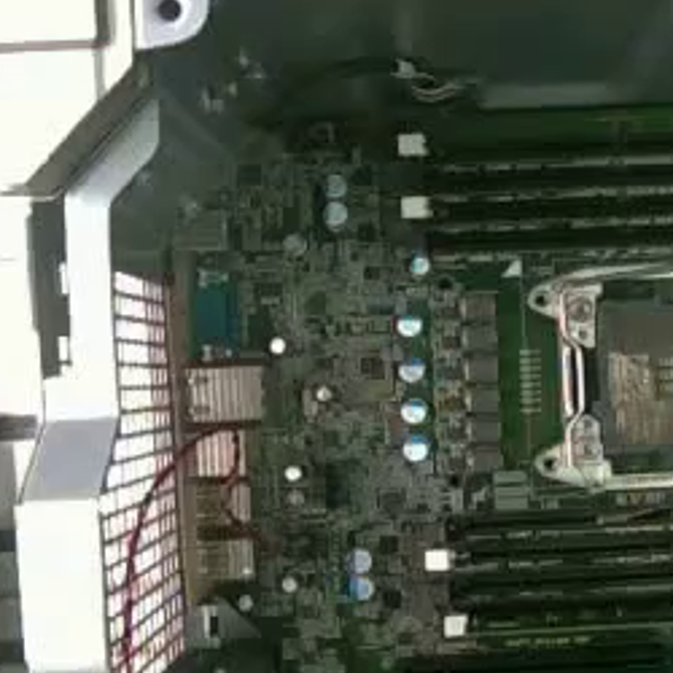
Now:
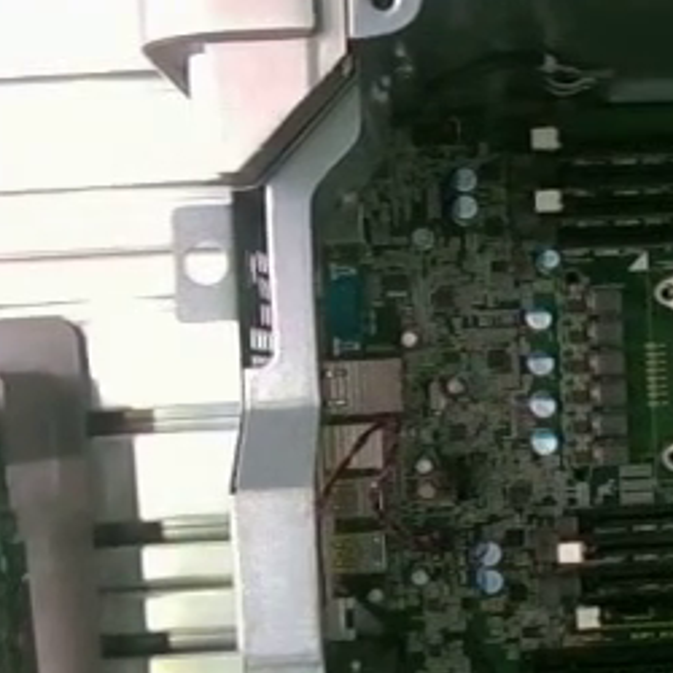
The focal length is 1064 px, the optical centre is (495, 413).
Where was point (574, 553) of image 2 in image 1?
[442, 560]
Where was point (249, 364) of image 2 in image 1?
[54, 374]
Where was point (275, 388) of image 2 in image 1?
[75, 399]
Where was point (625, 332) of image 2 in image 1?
[499, 338]
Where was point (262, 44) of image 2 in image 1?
[48, 55]
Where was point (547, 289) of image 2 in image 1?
[421, 295]
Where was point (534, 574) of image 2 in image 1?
[408, 581]
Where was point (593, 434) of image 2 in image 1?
[466, 441]
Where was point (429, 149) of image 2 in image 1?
[301, 155]
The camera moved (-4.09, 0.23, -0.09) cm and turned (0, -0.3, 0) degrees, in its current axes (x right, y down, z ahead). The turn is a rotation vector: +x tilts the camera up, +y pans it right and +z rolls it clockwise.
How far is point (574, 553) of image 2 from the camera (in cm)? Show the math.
Same point in image 1: (442, 560)
Lens distortion: small
Without the rotation = (442, 560) rotated by (0, 0.3, 0) degrees = (448, 560)
Shift in x = 448 - 574 = -126 px
Pixels from centre = 448 - 495 = -47 px
Depth = (focal length × move right - pixels from centre × move ahead) / shift = (1064 × (-4.09) - (-47) × (-0.09)) / (-126) = (-4351.76 - 4.23) / (-126) = -4355.99 / (-126) = 34.6 cm
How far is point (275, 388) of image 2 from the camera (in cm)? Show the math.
Same point in image 1: (75, 399)
Lens distortion: small
Without the rotation = (75, 399) rotated by (0, 0.3, 0) degrees = (81, 399)
Shift in x = 81 - 275 = -194 px
Pixels from centre = 81 - 495 = -414 px
Depth = (focal length × move right - pixels from centre × move ahead) / shift = (1064 × (-4.09) - (-414) × (-0.09)) / (-194) = (-4351.76 - 37.26) / (-194) = -4389.02 / (-194) = 22.6 cm
